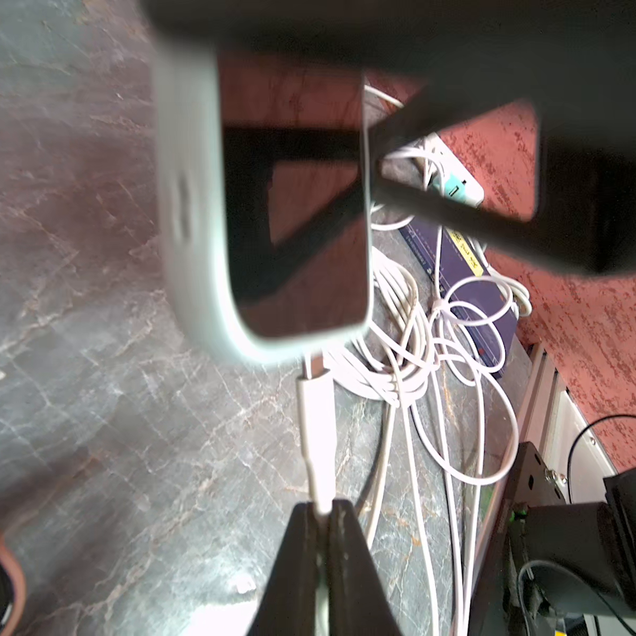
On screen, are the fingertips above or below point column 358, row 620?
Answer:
In the 2D image, the fingertips are above point column 358, row 620.
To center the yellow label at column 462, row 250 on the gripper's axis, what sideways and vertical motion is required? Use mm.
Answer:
It's 166 mm to the right and 39 mm down in the gripper's frame.
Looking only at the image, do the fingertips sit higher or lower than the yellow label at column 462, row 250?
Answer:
In the image, the fingertips appear lower than the yellow label at column 462, row 250.
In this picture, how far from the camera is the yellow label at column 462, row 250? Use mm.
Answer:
Its depth is about 423 mm.
